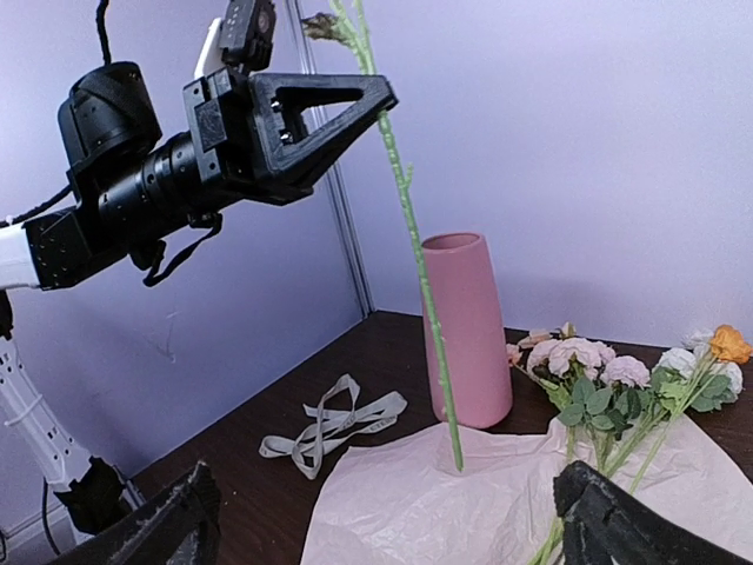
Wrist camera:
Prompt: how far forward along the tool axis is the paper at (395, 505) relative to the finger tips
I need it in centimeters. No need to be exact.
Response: 21 cm.

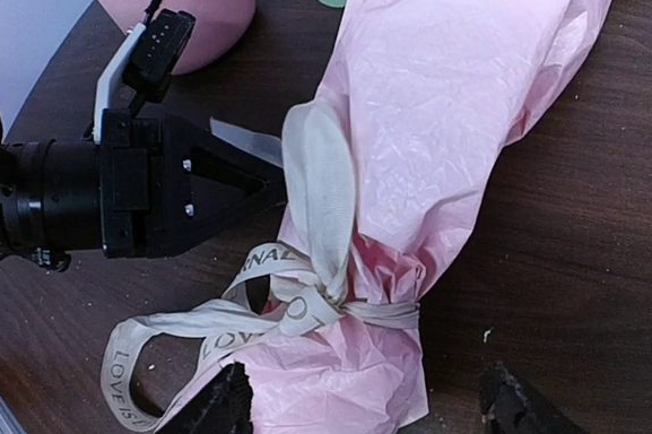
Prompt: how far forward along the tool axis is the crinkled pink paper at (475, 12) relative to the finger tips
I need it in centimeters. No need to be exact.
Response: 9 cm.

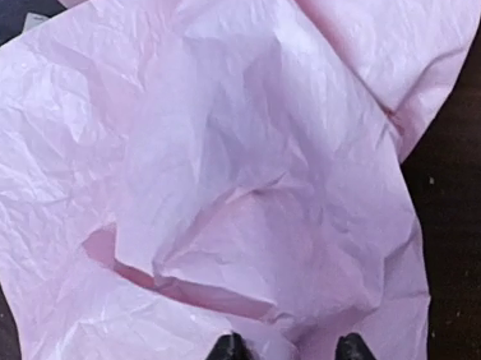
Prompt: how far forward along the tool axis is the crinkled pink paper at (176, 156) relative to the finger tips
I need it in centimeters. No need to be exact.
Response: 5 cm.

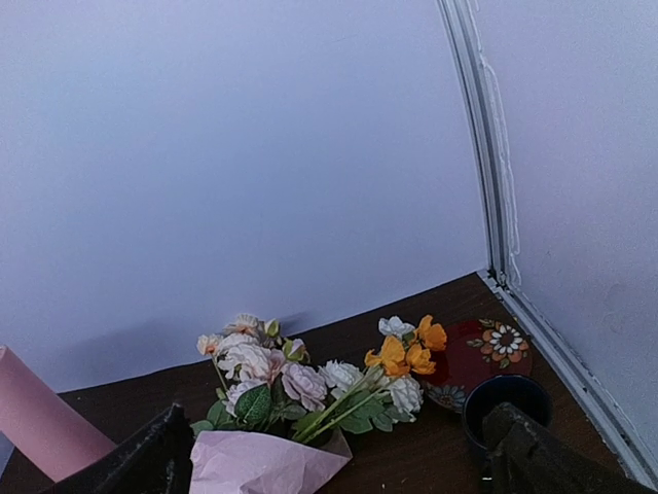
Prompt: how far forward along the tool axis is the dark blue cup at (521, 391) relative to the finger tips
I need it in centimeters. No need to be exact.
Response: 15 cm.

